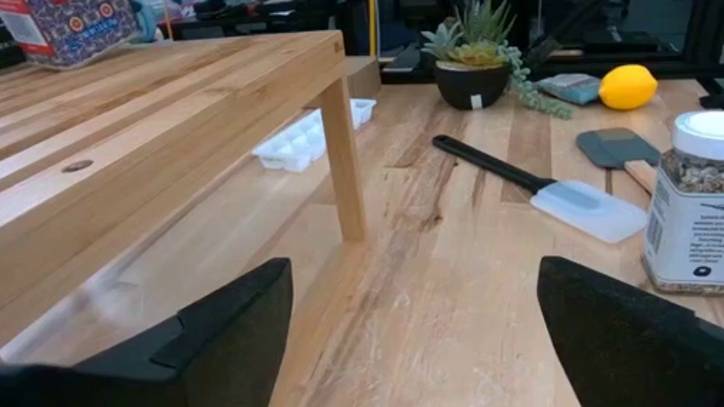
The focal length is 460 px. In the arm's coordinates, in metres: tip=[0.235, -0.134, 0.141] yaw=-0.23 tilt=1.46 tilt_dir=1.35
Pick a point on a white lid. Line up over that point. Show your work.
White lid: pixel (719, 134)
Where the gripper would land: below the image
Error right in the image ≈ 0.176 m
Error up in the image ≈ 0.141 m
Image right, in the arm's axes = (cos(yaw), sin(yaw)) = (cos(-0.23), sin(-0.23)) = (0.974, -0.228)
Image up, in the arm's axes = (-sin(yaw), cos(yaw)) = (0.228, 0.974)
Move = error right × image right + error up × image up = 0.176 × (0.974, -0.228) + 0.141 × (0.228, 0.974) = (0.204, 0.097) m
New position = tip + move = (0.235, -0.134) + (0.204, 0.097) = (0.439, -0.037) m
Length of the move = √(0.204² + 0.097²) = 0.226 m
Lined up before the move (within 0.02 m)? 0.226 ≥ 0.02, so no
